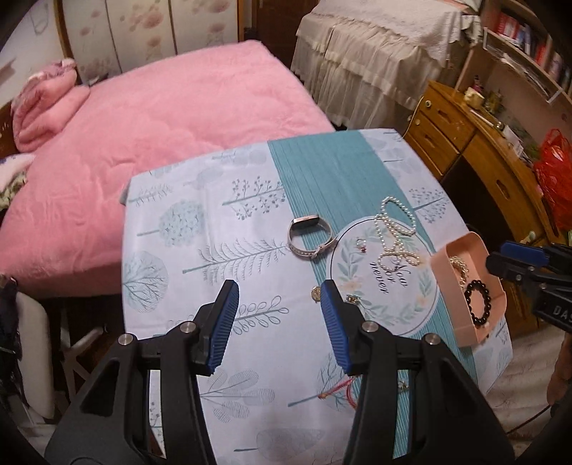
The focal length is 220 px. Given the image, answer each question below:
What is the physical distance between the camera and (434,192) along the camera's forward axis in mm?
398

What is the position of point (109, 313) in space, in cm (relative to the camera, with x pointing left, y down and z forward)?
(87.5, 45.6, 80.2)

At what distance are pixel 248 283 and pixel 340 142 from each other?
1.168 feet

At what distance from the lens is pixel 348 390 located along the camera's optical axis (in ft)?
0.71

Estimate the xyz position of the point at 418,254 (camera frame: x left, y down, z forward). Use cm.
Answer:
(-23.5, 5.1, 32.1)

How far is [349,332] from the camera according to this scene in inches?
2.86

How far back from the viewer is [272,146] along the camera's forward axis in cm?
43.4

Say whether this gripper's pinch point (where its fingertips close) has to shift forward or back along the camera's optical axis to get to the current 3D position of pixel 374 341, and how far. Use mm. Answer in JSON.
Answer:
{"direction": "back", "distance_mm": 67}

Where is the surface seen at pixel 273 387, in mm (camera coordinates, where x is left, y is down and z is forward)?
(9, 202, 219)

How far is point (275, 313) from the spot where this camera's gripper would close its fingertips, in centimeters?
16.2

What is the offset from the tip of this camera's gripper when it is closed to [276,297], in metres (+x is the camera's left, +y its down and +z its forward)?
(0.005, 0.061, 0.152)

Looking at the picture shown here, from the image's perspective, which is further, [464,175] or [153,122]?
[464,175]

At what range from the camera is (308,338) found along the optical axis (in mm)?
255

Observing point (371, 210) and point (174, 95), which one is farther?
point (174, 95)

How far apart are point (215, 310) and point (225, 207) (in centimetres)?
27.6

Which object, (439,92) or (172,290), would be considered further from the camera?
(439,92)

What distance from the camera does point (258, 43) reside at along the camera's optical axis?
1.33 meters

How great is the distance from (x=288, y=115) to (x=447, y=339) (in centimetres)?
77.5

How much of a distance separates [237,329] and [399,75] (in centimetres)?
122.7

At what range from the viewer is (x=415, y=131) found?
923mm

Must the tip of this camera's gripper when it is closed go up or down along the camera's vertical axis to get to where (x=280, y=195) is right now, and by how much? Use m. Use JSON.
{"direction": "up", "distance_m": 0.084}

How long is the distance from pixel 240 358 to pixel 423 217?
1.293 feet

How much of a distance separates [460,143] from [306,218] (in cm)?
89.7

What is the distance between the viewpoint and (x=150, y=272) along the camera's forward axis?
0.942ft

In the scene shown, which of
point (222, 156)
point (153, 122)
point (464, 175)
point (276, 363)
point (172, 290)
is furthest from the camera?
point (464, 175)

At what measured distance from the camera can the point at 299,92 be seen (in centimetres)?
81.8

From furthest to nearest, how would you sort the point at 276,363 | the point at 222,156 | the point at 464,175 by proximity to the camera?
the point at 464,175 > the point at 222,156 > the point at 276,363
